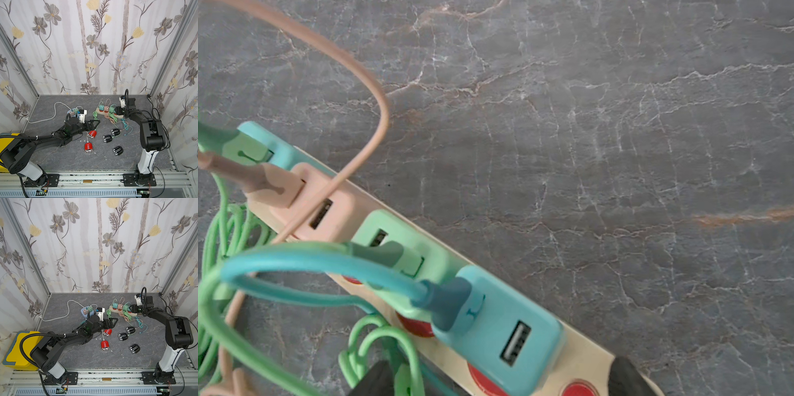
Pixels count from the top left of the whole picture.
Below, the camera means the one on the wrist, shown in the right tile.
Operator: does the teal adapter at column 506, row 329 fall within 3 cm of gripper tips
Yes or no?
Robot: yes
